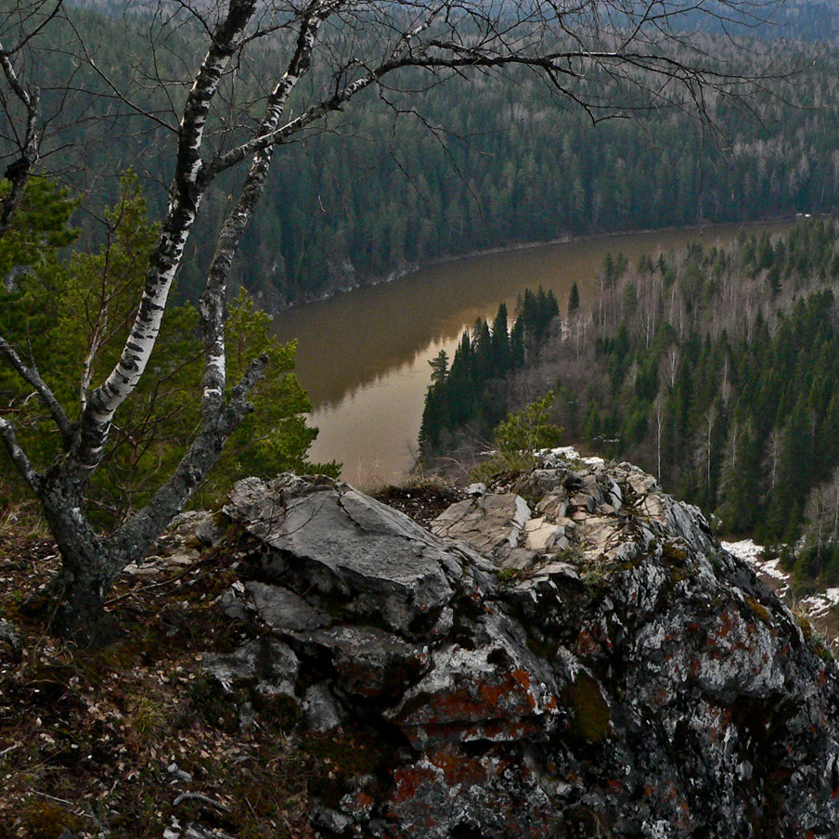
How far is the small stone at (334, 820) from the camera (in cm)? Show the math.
Edge pixels: (313, 814), (351, 827)
Real span ≈ 21.8 cm
Apparent span = √((351 − 313)² + (827 − 814)²) = 40 px
Focal length ≈ 1000 px
Distance from the camera = focal length × real span / apparent span = 1000 × 21.8 / 40 = 545.0 cm
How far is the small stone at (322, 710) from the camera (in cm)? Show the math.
Edge pixels: (313, 684), (328, 730)
Real span ≈ 28.5 cm
Apparent span = √((328 − 313)² + (730 − 684)²) = 48 px
Distance from the camera = focal length × real span / apparent span = 1000 × 28.5 / 48 = 593.8 cm
